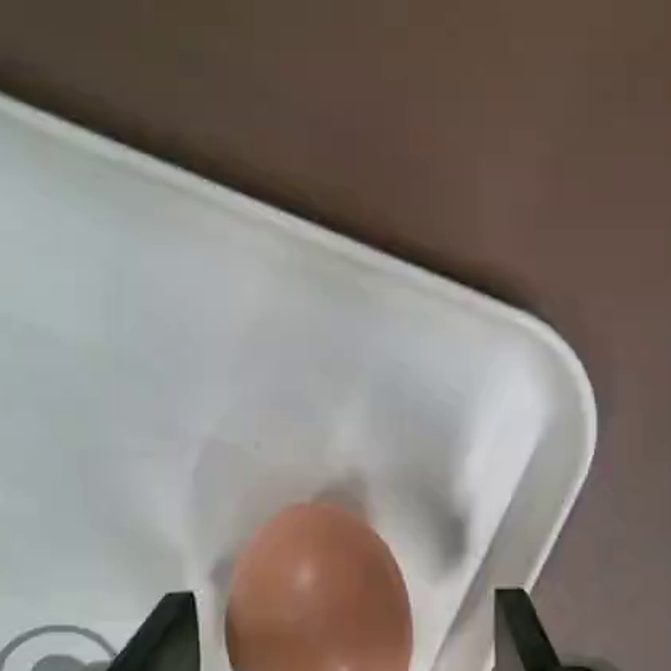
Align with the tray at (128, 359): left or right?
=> Going by the photo, left.
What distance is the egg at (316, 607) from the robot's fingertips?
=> Looks like 2.7 cm.
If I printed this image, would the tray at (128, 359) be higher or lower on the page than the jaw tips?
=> In the image, the tray at (128, 359) appears higher than the jaw tips.
